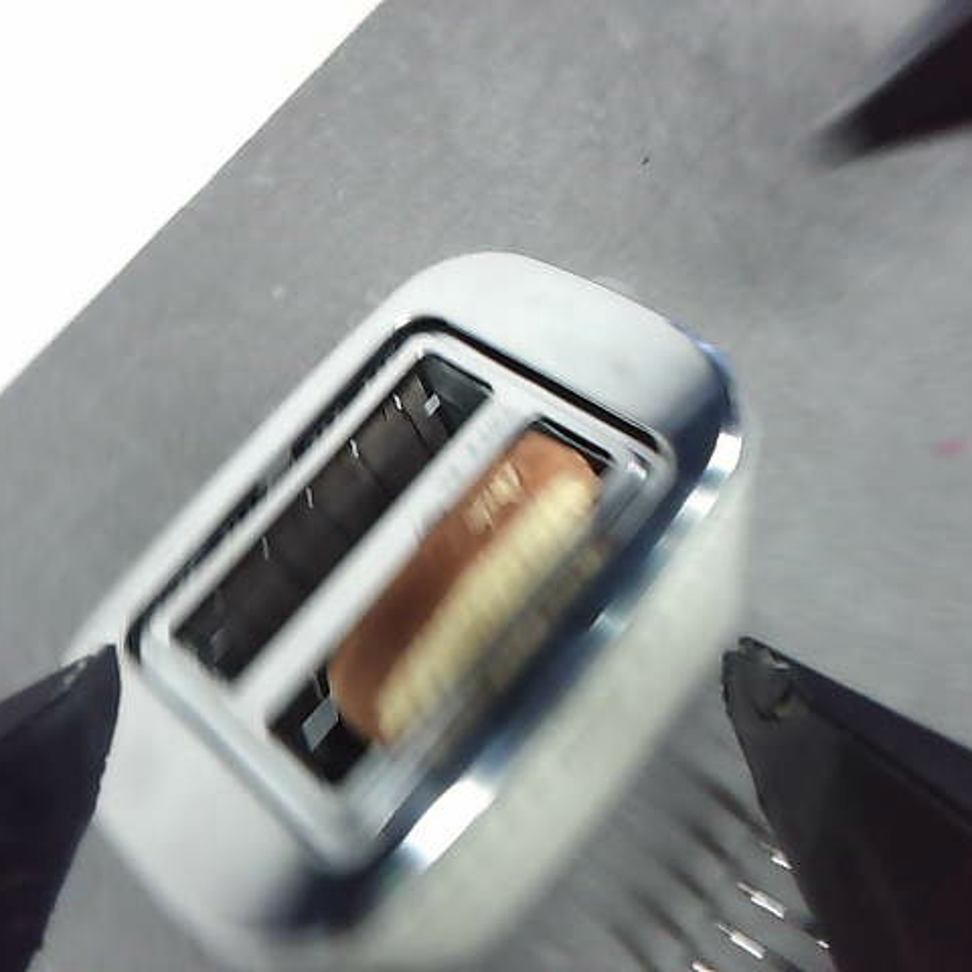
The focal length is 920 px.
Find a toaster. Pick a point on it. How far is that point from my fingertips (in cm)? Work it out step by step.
Where the fingertips would meet: pixel (425, 673), depth ≈ 13.3 cm
Toaster: pixel (655, 387), depth ≈ 30.5 cm
Ahead = object depth - fingertip depth = 30.5 - 13.3 = 17.2 cm
Right of the fingertips ≈ 7.6 cm
Down from the fingertips ≈ -6.0 cm
Total distance = sqrt(ahead^2 + right^2 + down^2) = sqrt(17.2^2 + 7.6^2 + (-6.0)^2) = 19.7 cm
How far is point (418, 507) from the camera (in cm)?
31.4
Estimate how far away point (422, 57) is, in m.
0.683
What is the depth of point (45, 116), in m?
0.577
